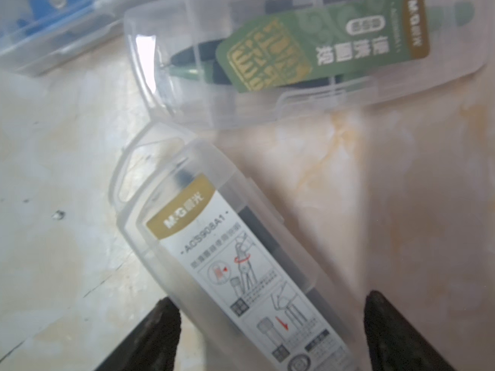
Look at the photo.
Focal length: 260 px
Query: Look at the white-labelled case at [232, 261]: is the green-labelled case at [310, 45] to its left or its right in the photo?
Result: right
Query: If the camera-carrying gripper advances 6 centimetres, do the fingertips travel past the point even with the green-labelled case at [310, 45]?
Result: yes
Query: Should the white-labelled case at [232, 261] go down or up in the frame in order to reach the green-labelled case at [310, 45]?
Result: up
